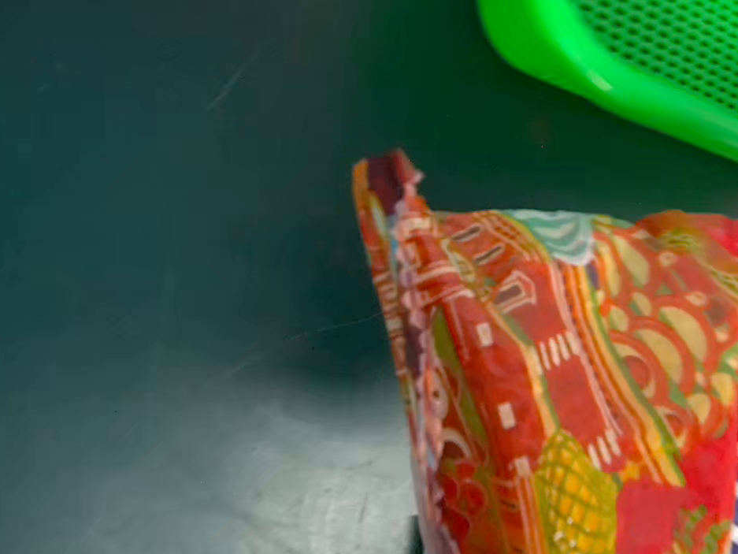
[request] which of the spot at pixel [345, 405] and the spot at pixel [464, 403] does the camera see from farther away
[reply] the spot at pixel [345, 405]
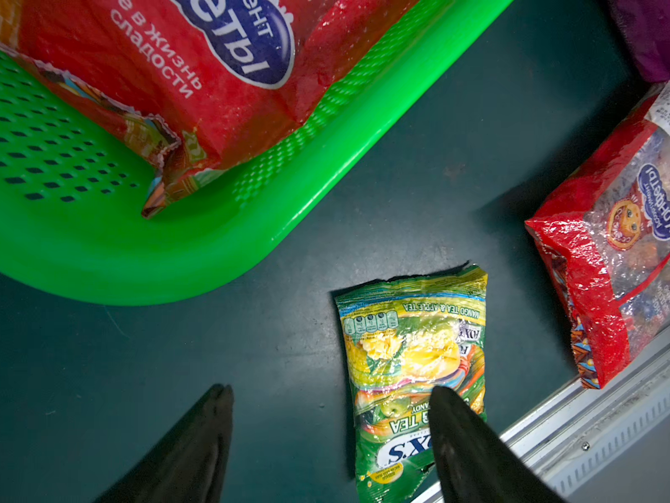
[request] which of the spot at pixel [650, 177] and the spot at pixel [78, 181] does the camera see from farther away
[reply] the spot at pixel [650, 177]
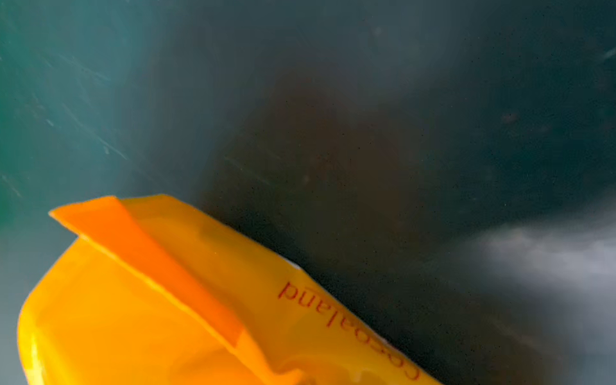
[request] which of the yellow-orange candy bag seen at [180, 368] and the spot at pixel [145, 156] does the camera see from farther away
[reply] the spot at pixel [145, 156]
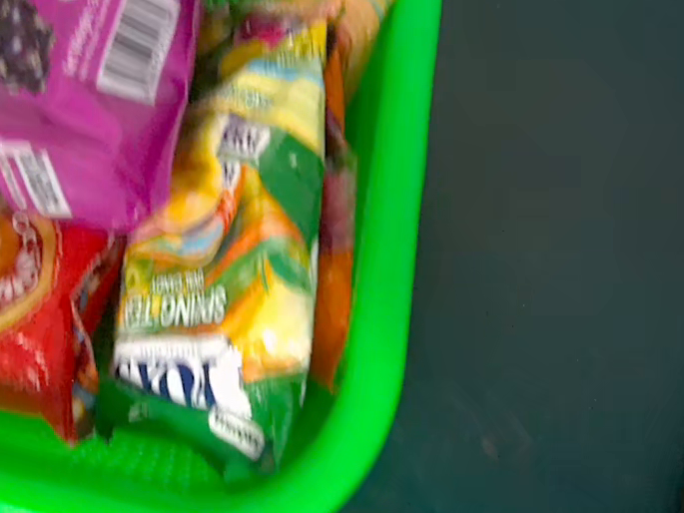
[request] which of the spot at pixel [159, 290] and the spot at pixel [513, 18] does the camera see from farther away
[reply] the spot at pixel [513, 18]
